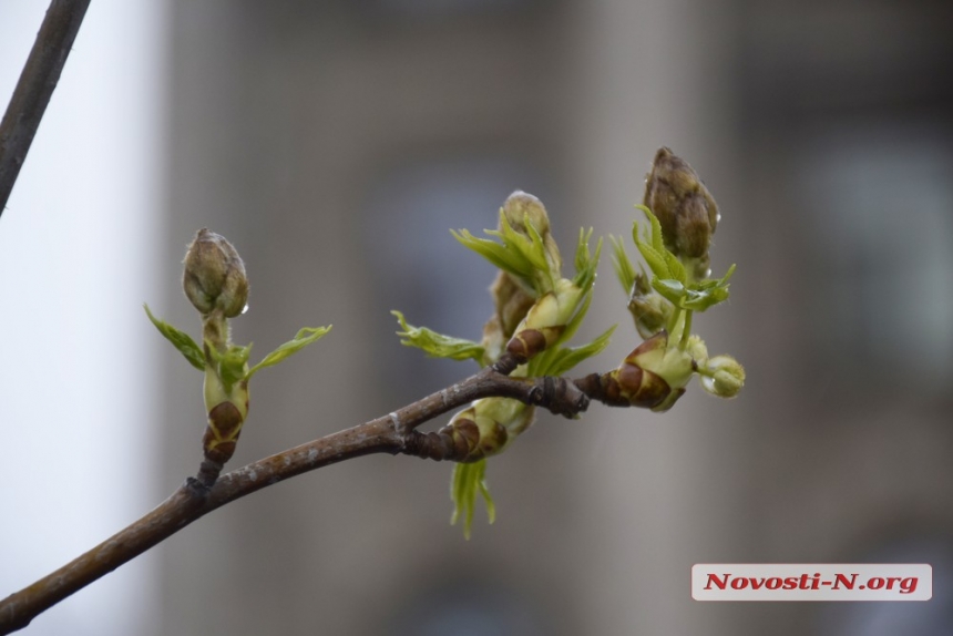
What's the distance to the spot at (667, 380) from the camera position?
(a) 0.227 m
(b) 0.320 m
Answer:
(a) 0.227 m
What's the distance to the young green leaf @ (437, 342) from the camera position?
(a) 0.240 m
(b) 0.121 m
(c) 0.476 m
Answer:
(a) 0.240 m
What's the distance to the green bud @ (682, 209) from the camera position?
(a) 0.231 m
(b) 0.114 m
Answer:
(a) 0.231 m
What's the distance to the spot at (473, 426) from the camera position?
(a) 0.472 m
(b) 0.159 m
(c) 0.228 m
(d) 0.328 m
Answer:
(c) 0.228 m
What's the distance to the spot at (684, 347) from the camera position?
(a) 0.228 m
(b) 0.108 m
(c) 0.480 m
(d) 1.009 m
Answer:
(a) 0.228 m
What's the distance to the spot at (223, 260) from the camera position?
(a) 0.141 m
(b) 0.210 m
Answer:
(b) 0.210 m
